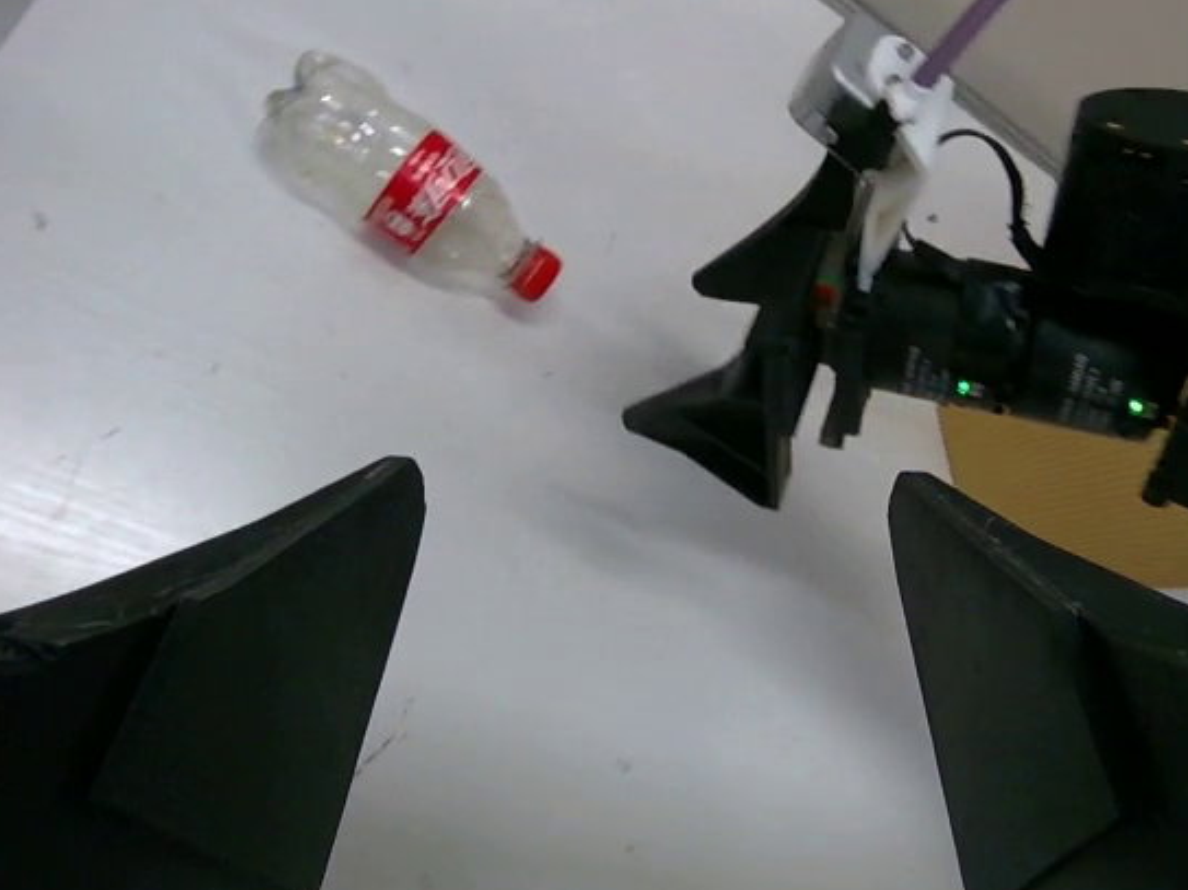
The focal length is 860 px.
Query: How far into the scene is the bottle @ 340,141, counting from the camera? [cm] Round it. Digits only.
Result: 40
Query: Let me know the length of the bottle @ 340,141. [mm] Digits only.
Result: 156
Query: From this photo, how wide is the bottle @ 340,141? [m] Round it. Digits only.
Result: 0.06
